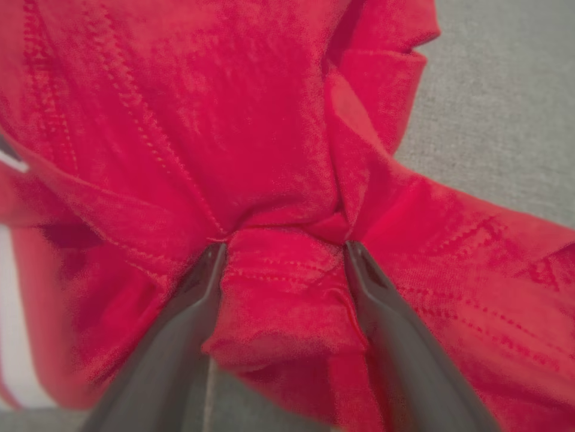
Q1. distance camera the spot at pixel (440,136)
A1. 11 cm

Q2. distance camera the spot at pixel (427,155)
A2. 11 cm

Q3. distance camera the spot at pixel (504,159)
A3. 11 cm

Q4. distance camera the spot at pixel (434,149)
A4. 11 cm

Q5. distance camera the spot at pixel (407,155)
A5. 11 cm

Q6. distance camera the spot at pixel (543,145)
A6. 11 cm

